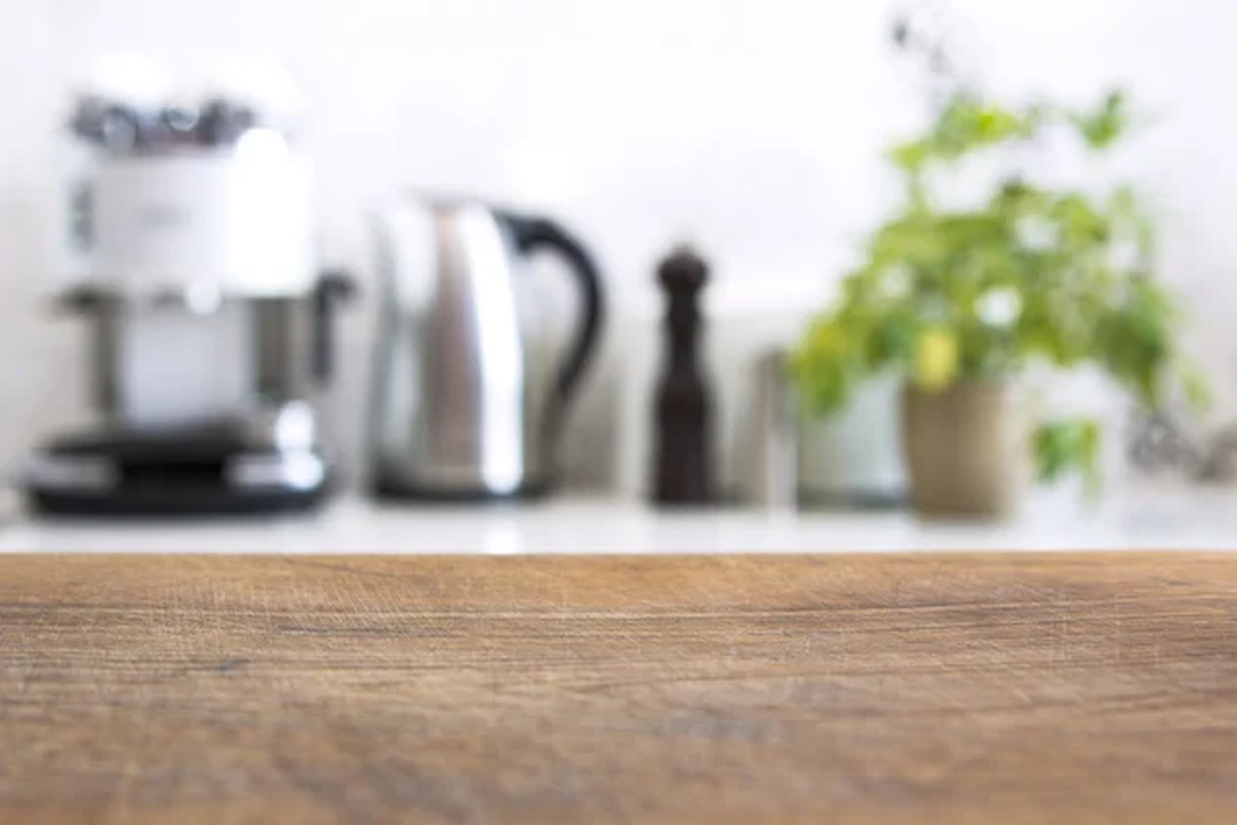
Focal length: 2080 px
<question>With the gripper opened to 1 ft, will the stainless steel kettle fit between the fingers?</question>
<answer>Yes</answer>
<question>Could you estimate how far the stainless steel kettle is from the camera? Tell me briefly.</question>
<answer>Looking through the camera, the stainless steel kettle is about 5.6 ft away.</answer>
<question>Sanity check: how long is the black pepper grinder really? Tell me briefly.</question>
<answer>The longest side of the black pepper grinder is approximately 0.7 ft.</answer>
